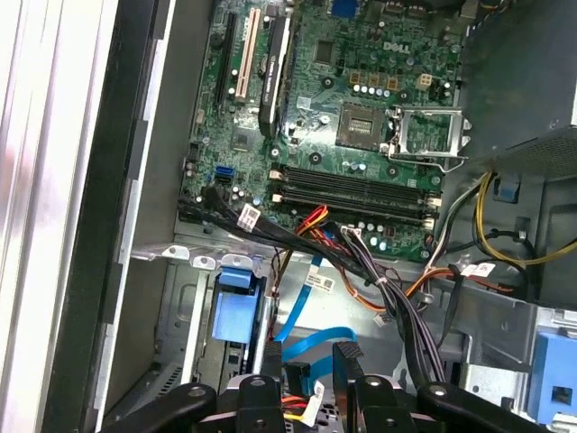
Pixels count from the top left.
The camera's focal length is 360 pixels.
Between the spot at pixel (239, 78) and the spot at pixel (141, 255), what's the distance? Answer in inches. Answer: ~8 in
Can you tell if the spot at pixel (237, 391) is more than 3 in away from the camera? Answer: yes
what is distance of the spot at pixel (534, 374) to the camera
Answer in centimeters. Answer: ~19 cm
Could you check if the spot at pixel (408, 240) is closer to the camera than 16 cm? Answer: no
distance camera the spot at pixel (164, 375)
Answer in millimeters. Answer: ~314 mm
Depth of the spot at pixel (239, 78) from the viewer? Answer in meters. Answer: ~0.33 m
